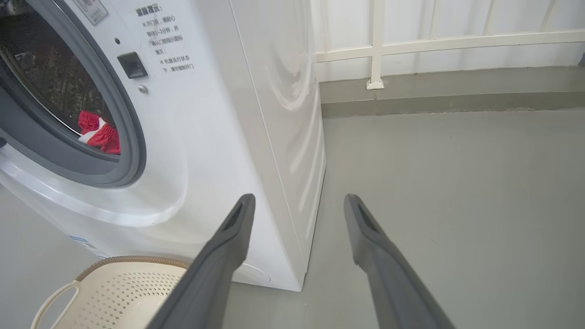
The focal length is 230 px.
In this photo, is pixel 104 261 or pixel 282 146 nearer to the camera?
pixel 282 146

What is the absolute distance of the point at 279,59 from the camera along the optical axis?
0.941ft

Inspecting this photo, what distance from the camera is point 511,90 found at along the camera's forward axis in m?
0.762

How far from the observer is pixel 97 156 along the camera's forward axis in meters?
0.394

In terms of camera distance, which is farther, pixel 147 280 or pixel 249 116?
pixel 147 280

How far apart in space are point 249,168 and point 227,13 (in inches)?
5.37

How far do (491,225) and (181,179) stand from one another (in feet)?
2.042

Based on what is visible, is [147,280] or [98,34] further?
[147,280]

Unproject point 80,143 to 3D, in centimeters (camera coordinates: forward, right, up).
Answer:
(40.0, -39.1, 3.9)

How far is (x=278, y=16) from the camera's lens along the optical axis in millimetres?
278

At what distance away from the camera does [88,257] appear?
2.085ft

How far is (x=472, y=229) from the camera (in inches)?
19.02

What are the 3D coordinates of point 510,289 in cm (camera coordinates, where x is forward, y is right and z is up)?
(38.2, 39.2, -22.5)

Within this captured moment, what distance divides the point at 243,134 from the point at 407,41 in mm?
915

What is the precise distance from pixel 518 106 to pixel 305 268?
3.067 feet

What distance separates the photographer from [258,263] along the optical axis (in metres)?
0.379

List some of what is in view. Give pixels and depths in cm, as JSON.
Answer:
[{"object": "white railing", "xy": [377, 45], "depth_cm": 84.6}]

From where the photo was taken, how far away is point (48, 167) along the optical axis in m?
0.359
